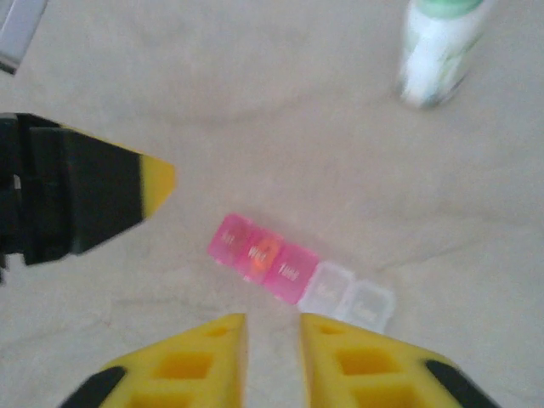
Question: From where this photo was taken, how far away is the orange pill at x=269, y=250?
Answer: 25.7 cm

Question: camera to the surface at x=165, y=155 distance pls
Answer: 34.1 cm

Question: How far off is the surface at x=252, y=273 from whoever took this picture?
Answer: 25.7 cm

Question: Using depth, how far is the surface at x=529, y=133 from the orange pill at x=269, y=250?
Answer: 21.8 cm

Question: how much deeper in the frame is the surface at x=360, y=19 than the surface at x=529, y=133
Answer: 7.5 cm

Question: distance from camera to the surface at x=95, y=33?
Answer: 43.7 cm

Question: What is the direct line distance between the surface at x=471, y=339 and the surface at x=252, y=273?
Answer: 15.7 cm

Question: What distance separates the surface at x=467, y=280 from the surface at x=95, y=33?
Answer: 50.6 cm

